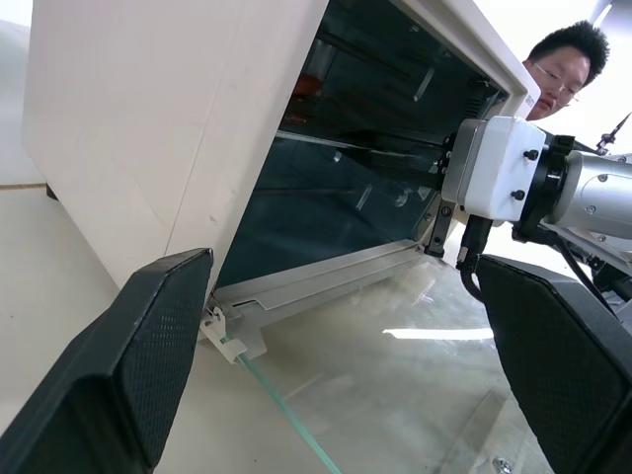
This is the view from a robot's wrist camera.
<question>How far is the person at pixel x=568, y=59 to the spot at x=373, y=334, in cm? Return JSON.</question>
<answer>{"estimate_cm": 98.0}</answer>
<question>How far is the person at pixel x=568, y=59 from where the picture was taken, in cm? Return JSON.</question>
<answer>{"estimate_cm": 92.7}</answer>
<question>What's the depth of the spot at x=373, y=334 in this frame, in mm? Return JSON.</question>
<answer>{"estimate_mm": 311}</answer>
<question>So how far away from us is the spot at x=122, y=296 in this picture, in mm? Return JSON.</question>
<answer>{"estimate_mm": 70}</answer>
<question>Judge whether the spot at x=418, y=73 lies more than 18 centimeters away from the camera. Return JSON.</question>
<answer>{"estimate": true}</answer>
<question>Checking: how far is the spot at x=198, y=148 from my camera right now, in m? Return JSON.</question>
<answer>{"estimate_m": 0.134}</answer>
